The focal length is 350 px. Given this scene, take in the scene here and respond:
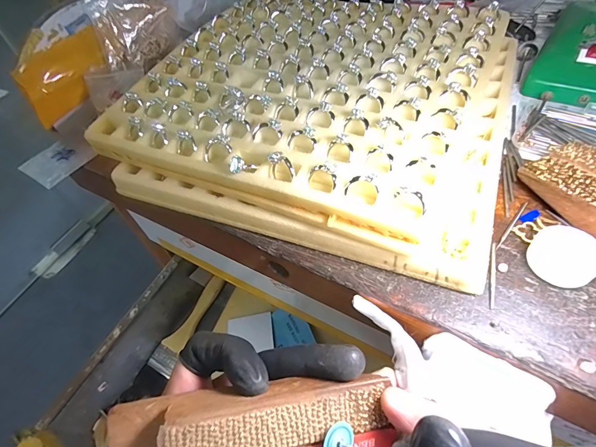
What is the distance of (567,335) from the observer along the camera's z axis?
0.16m

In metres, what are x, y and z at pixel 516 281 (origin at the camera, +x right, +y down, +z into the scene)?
(0.119, 0.032, 0.183)

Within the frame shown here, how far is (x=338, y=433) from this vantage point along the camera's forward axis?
0.15 meters

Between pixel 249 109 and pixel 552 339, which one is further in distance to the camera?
pixel 249 109

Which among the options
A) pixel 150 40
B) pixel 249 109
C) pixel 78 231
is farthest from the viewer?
pixel 78 231

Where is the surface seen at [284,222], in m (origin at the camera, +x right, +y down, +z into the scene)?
(-0.008, 0.000, 0.211)

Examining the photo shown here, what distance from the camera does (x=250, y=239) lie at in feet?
0.75

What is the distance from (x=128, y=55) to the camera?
12.92 inches

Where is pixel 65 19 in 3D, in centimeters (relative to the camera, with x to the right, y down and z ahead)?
(-19.2, -16.9, 29.6)

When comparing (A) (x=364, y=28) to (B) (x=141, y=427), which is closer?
(B) (x=141, y=427)

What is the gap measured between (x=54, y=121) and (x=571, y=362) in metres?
0.41

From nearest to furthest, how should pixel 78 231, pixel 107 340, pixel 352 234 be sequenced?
pixel 352 234
pixel 107 340
pixel 78 231

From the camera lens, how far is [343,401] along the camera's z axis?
0.16 meters

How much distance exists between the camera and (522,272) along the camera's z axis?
0.609 ft

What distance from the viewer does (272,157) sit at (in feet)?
0.68

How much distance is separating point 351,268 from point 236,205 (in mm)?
84

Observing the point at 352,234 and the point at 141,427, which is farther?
the point at 352,234

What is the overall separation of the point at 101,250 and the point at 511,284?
1533 mm

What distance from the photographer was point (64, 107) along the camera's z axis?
31.8 cm

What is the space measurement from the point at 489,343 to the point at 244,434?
12.3cm

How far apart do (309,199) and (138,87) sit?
196 mm

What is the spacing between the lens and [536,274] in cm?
18.4

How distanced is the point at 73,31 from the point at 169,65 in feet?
0.27
